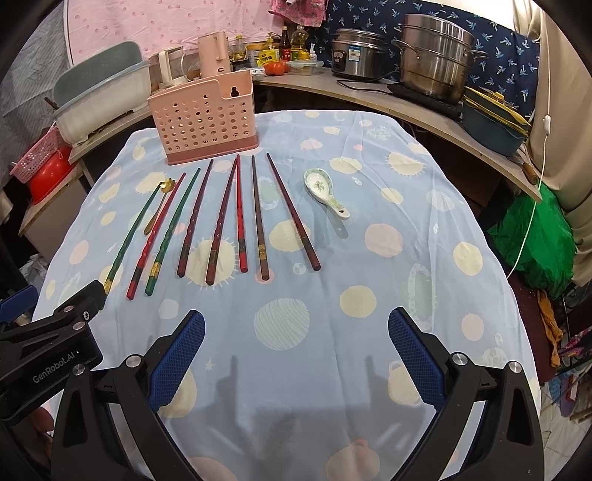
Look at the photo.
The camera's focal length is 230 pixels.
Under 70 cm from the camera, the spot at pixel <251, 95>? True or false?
true

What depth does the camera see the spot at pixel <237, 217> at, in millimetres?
270 mm

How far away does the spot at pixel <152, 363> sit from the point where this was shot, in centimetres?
6.5 cm

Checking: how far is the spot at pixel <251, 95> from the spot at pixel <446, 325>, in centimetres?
41.6 cm

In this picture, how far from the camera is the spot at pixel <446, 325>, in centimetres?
17.4 cm

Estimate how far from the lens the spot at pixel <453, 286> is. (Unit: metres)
0.200 m

